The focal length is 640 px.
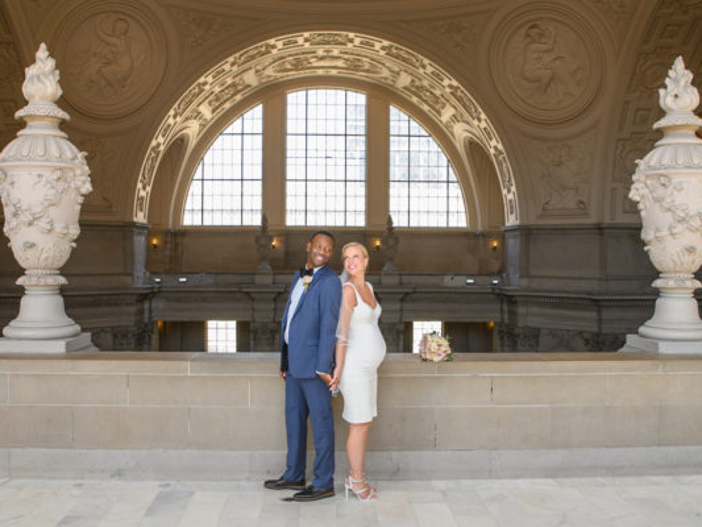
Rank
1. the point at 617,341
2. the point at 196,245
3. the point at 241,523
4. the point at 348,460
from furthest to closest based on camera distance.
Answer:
the point at 196,245
the point at 617,341
the point at 348,460
the point at 241,523

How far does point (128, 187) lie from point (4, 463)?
45.0 ft

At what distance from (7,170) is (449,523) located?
188 inches

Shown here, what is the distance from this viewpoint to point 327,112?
24.6 meters

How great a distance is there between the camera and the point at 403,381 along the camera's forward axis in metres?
5.49

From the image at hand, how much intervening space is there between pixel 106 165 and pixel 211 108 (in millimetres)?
5470

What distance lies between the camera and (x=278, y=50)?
1988cm

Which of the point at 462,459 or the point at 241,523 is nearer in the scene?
the point at 241,523

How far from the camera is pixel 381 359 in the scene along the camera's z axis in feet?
16.0

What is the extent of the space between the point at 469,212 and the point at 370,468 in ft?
65.6

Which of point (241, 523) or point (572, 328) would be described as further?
point (572, 328)

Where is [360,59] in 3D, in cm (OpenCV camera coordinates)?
(31, -678, 2137)

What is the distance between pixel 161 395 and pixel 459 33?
15651 millimetres

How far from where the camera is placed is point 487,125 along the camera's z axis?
1899 centimetres

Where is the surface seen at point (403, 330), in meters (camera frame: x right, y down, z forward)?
(1.74, 2.19, 21.16)

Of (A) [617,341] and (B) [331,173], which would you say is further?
(B) [331,173]

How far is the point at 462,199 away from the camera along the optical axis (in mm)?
24891

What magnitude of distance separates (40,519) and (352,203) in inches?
818

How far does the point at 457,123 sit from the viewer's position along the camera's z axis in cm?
2221

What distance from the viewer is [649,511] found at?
186 inches

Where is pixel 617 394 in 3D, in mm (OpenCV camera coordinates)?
(2323, 1144, 5589)

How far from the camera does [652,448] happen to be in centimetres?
560

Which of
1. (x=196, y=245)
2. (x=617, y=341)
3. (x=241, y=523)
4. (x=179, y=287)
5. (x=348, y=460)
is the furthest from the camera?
(x=196, y=245)
